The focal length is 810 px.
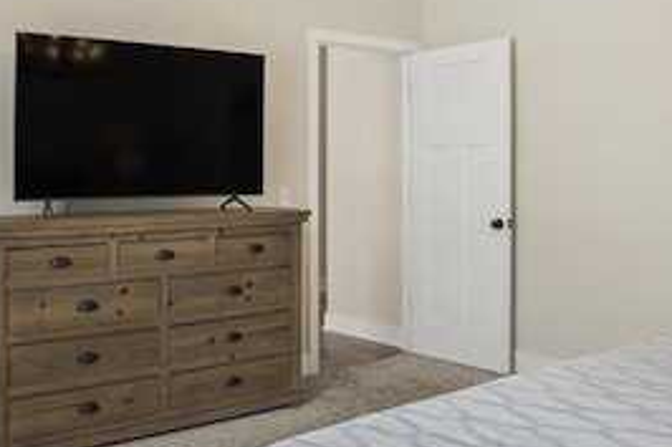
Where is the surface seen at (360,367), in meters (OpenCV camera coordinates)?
(0.15, 0.89, 5.13)

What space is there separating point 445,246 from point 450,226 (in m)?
0.14

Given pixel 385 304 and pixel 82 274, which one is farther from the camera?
pixel 385 304

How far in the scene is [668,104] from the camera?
4.17m

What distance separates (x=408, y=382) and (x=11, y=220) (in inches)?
94.0

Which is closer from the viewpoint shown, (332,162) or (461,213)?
(461,213)

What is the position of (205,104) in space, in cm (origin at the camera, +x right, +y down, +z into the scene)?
(-66, -61, 412)

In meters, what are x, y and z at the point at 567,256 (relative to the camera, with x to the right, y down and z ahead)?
(1.32, 0.18, 4.65)

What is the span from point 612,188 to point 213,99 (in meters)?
2.20

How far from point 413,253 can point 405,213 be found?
0.91 ft

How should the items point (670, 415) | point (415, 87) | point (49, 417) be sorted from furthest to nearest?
point (415, 87), point (49, 417), point (670, 415)

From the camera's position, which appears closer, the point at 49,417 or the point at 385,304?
the point at 49,417

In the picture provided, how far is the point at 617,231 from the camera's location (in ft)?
14.5

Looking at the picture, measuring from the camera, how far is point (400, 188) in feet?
19.1

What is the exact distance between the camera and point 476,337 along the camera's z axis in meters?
5.03

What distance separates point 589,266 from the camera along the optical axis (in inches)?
179

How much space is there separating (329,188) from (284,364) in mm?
2539

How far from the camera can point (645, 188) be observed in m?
4.28

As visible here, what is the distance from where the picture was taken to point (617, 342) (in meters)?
4.43

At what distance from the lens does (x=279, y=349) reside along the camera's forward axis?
164 inches

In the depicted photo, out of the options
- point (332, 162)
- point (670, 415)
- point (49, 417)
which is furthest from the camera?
point (332, 162)

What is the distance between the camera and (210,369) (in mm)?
3925

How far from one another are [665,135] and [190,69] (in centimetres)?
246
